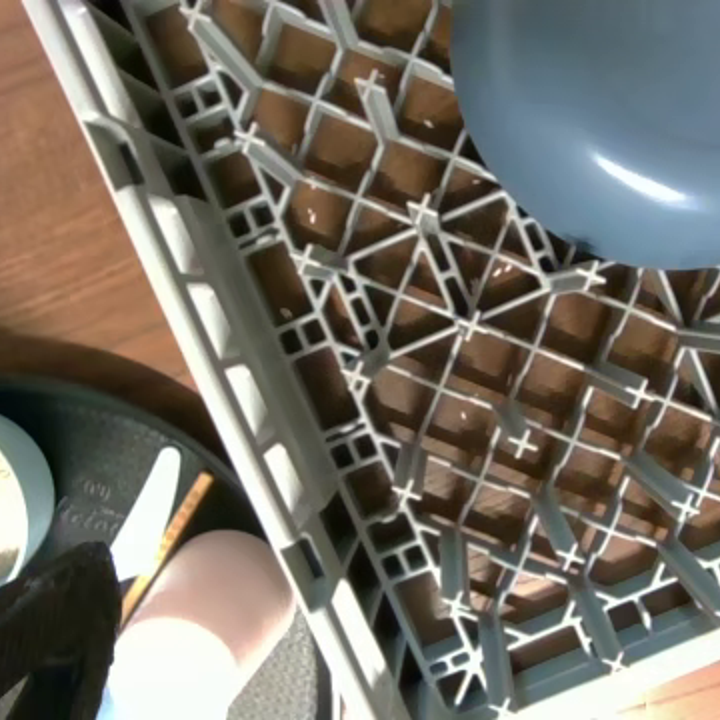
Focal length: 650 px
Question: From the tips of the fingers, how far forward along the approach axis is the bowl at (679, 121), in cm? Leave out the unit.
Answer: 18.7

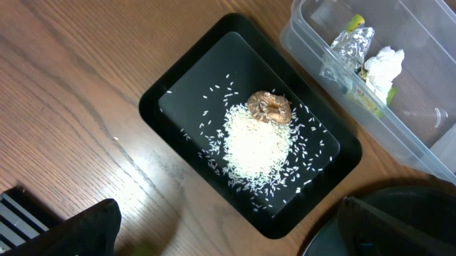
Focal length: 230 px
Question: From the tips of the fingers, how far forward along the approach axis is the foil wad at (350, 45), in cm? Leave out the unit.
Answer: 26.7

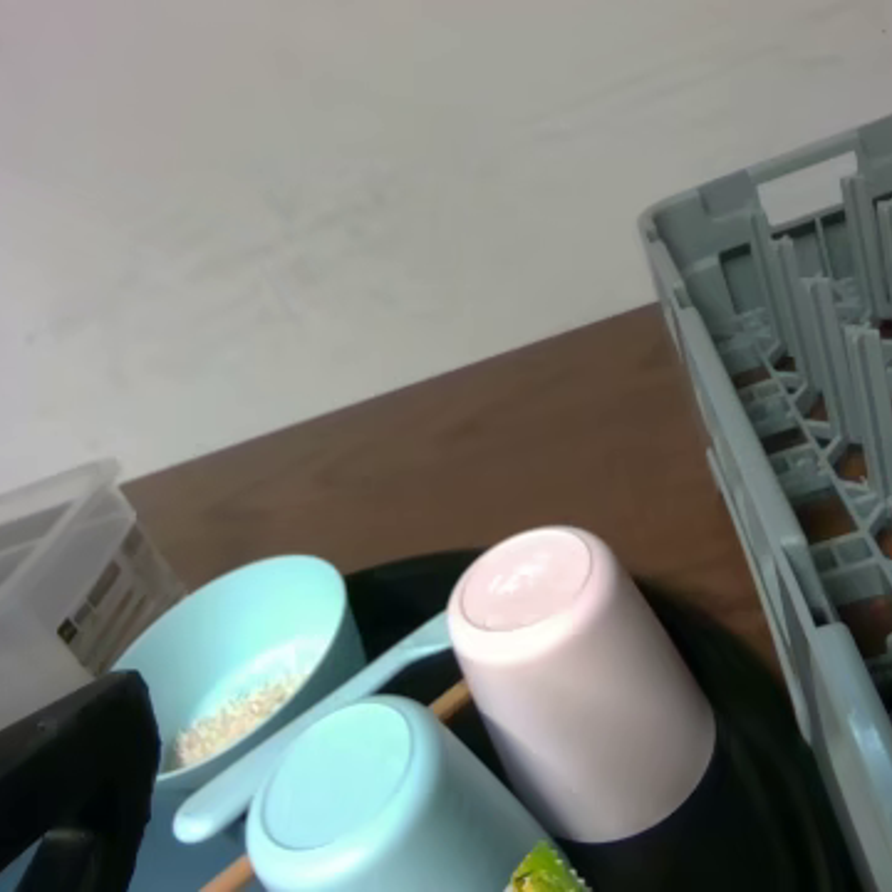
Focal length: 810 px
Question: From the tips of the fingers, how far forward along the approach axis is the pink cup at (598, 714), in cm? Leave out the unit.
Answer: 11.4

